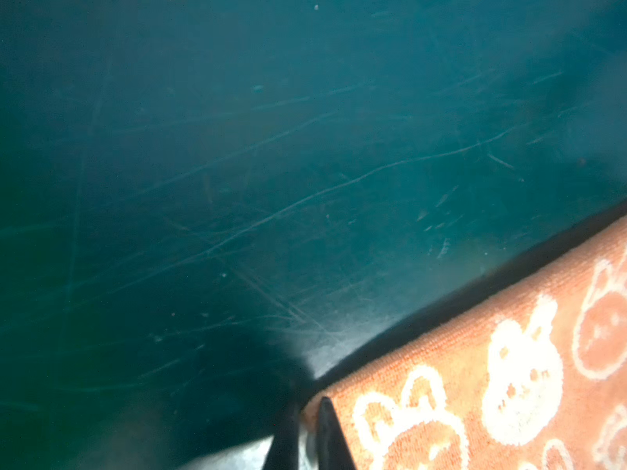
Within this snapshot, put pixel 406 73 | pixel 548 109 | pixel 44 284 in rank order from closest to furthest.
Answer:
pixel 44 284 < pixel 406 73 < pixel 548 109

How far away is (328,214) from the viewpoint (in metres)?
0.096

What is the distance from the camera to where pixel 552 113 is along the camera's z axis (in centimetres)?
12.4

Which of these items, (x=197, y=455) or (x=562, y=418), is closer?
(x=197, y=455)

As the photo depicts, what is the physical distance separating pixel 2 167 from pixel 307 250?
87 mm

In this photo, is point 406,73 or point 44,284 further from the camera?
point 406,73

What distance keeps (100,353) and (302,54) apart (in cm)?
11.0

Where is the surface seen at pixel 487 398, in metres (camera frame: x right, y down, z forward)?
(0.081, 0.072, 0.122)

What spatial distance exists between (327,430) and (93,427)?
0.072 metres

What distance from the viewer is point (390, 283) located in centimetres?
10.5

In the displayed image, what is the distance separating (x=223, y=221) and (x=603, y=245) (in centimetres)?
18.7

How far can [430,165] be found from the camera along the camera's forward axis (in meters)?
0.108

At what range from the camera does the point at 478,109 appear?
113mm

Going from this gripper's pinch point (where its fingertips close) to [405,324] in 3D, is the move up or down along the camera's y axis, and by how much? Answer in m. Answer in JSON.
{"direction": "up", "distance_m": 0.020}

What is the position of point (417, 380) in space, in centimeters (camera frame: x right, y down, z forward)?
(4.3, 5.6, 10.7)

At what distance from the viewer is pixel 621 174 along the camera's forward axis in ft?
0.460

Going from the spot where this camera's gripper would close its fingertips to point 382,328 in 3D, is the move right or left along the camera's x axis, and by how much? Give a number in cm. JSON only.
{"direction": "right", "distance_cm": 3.0}

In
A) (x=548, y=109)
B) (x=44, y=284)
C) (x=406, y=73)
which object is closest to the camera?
(x=44, y=284)

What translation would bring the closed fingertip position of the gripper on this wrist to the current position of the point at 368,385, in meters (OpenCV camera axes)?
(0.023, 0.000, 0.008)

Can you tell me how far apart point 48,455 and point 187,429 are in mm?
39

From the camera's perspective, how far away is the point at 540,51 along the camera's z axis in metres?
0.120

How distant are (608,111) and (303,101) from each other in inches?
6.13

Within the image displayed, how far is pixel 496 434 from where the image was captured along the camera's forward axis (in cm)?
12.6

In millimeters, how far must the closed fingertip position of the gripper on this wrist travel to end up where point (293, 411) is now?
11

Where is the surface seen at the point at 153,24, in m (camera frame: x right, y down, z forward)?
(-0.047, -0.057, 0.078)

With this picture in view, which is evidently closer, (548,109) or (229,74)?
(229,74)

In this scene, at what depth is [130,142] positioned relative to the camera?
0.256 ft
